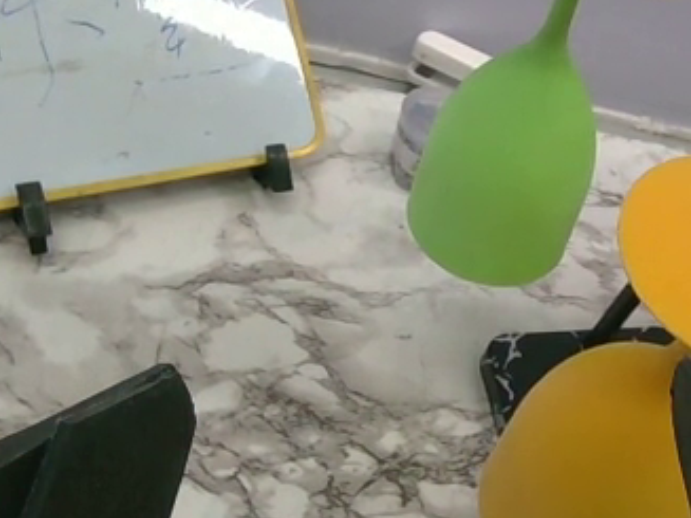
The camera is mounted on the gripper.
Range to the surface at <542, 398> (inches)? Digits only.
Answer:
11.2
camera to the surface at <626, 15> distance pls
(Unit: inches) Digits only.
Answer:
25.3
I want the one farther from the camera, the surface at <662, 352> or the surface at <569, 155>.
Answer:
surface at <569, 155>
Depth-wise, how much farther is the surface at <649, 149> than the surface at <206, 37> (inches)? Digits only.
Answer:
5.2
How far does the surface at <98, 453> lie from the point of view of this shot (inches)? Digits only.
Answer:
4.6
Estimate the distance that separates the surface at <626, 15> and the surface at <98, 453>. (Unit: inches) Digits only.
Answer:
24.7
